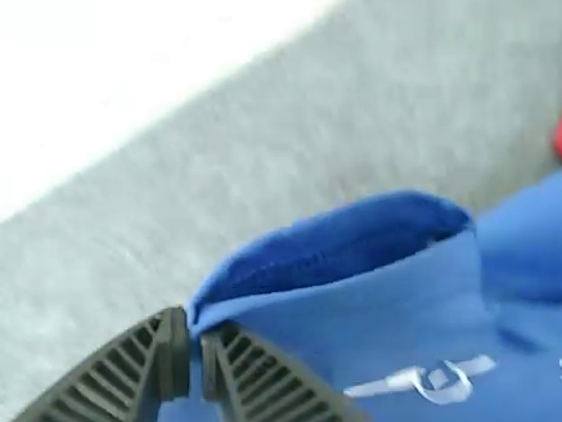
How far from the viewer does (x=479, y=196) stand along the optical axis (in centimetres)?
41.5

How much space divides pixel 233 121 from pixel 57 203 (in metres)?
0.162

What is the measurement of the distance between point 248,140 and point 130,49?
159 millimetres

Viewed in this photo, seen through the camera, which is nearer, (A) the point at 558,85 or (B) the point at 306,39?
(A) the point at 558,85

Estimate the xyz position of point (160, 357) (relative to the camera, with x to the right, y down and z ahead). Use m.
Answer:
(-0.025, 0.030, 0.116)

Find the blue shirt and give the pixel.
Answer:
[386, 291]

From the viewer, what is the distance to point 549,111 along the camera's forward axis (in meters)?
0.439

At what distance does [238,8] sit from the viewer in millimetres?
533

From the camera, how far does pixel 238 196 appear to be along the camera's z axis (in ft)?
1.463

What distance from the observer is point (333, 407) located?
0.320ft

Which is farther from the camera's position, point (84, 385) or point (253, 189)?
point (253, 189)

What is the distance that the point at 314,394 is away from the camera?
103 mm

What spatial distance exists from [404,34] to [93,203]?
291 millimetres

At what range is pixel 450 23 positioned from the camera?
490 mm

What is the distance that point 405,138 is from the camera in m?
0.447

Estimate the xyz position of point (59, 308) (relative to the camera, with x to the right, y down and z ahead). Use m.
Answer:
(-0.166, 0.073, 0.423)

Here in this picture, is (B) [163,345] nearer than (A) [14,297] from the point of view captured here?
Yes

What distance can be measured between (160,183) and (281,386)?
377 millimetres
